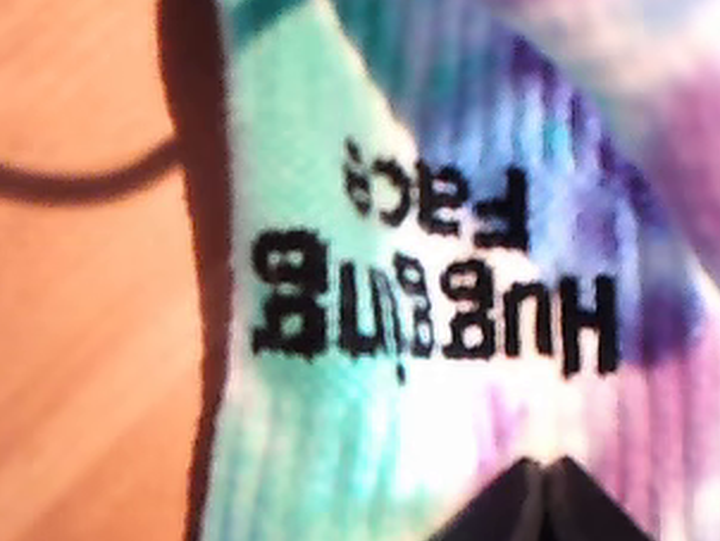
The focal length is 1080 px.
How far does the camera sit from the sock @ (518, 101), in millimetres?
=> 119 mm
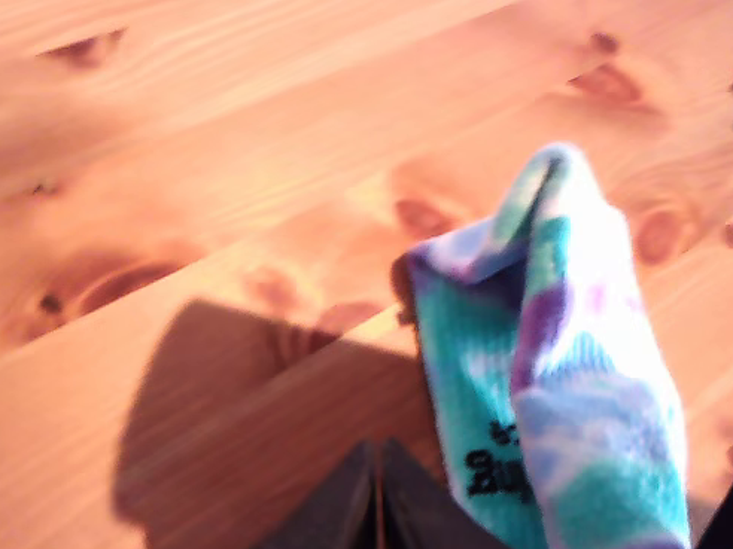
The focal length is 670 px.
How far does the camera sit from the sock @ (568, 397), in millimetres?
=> 192 mm
